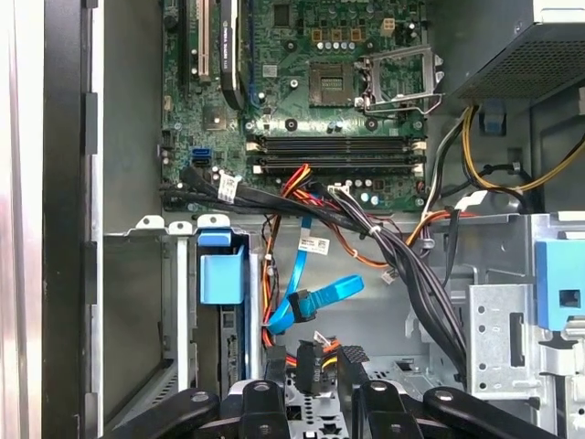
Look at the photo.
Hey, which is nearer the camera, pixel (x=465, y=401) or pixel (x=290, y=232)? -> Pixel (x=465, y=401)
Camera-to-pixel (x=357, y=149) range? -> 32.9 cm
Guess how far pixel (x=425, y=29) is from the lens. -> 34.2 cm
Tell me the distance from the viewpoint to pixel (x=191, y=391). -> 10.8 cm
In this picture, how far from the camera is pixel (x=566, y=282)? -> 18.1 cm
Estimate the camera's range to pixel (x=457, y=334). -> 22.6 cm
